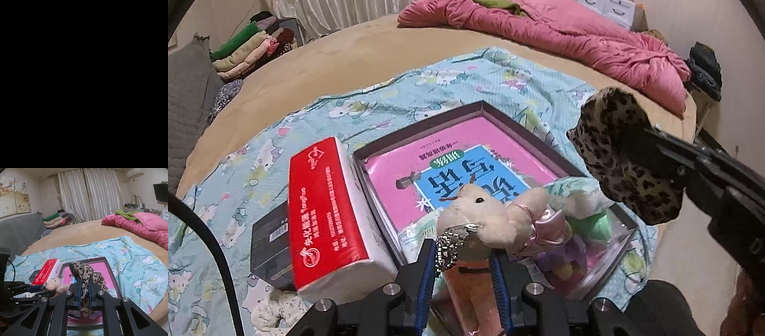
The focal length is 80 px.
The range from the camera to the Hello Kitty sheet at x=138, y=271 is 28.5 cm.
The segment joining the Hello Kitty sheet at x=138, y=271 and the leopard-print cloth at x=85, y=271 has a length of 29.5 cm.
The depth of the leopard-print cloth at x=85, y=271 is 12.3 cm.
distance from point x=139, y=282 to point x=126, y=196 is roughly 350.9 cm
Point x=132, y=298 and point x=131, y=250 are 29.9 cm apart.
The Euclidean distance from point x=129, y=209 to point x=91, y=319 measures 322.6 cm.
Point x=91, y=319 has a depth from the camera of 16.4 cm.
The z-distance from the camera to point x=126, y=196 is 229.5 cm.
